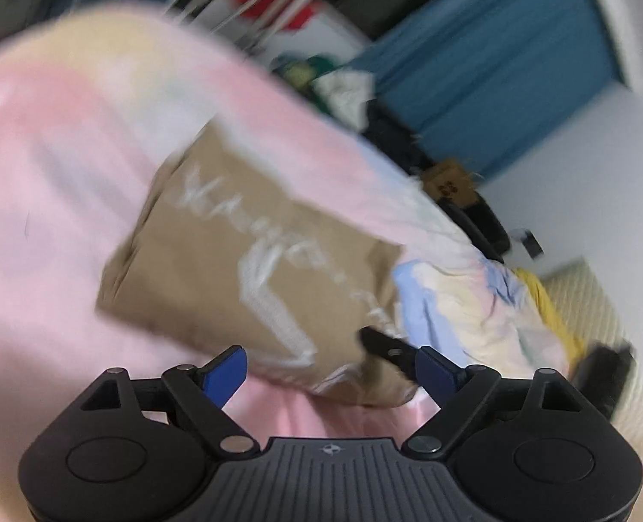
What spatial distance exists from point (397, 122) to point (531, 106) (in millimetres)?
1022

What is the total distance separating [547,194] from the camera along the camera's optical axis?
1.735 meters

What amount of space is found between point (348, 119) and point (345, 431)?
47.71 inches

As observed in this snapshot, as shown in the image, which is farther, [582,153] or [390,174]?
[582,153]

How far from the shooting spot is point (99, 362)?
0.449ft

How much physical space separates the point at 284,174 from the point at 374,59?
1494mm

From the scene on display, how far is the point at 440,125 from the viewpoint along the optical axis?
165.3 centimetres

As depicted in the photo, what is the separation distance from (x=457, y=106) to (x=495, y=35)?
1.668 feet

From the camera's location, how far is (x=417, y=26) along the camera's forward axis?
4.395ft

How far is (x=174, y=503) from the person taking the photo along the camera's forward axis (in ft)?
0.129

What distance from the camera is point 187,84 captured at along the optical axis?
0.351 meters

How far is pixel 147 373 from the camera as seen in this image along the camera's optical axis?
0.154 m

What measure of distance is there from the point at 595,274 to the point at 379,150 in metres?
1.385

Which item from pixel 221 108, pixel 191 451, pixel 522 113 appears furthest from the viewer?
pixel 522 113

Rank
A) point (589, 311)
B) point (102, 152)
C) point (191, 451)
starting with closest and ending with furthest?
point (191, 451), point (102, 152), point (589, 311)

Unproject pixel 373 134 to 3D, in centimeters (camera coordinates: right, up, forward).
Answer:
(21.2, 52.8, 124.5)

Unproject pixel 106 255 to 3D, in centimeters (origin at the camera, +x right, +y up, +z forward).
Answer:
(-14.0, 0.5, 17.4)

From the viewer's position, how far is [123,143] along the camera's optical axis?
0.235 m

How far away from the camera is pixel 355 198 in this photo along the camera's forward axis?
503 millimetres

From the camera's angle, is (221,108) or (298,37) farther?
(298,37)

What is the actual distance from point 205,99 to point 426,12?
163.5cm

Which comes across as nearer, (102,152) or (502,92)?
(102,152)

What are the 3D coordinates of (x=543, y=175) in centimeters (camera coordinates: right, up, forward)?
(157.1, 62.4, 180.8)
